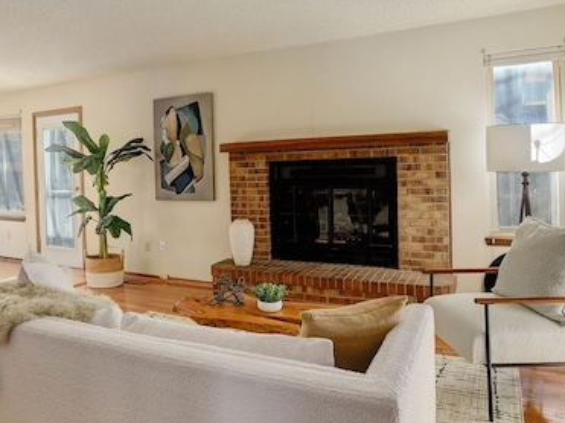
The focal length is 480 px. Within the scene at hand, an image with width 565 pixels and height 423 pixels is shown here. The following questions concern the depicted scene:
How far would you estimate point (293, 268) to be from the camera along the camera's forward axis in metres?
4.46

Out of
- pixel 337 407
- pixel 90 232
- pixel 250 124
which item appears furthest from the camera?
pixel 90 232

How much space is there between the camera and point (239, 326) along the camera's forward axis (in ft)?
9.45

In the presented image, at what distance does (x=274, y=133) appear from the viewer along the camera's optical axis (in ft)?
15.6

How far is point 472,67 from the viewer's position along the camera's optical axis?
4.13 m

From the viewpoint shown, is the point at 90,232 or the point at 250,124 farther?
the point at 90,232

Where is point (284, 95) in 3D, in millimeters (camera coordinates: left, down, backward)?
(1, -1141, -4700)

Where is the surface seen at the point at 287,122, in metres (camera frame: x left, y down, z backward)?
(-0.03, -0.87, -4.71)

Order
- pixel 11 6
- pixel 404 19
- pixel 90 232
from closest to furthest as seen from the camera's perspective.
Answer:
1. pixel 11 6
2. pixel 404 19
3. pixel 90 232

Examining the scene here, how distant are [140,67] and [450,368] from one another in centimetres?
410

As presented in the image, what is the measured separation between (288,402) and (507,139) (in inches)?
112

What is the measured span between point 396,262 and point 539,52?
199 centimetres

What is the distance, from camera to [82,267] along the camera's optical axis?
5979 millimetres

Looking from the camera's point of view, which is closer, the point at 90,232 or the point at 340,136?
the point at 340,136

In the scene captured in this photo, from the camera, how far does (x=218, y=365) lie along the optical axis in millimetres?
1431

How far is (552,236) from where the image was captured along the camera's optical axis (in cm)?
278

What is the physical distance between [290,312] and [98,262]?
9.54ft

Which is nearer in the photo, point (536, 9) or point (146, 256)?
point (536, 9)

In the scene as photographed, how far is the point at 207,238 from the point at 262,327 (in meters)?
2.46

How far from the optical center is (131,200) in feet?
18.3

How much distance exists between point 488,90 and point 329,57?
1.33 m

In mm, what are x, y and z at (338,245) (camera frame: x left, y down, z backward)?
(-489, 303, -4629)

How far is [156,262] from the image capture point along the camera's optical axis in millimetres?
5474
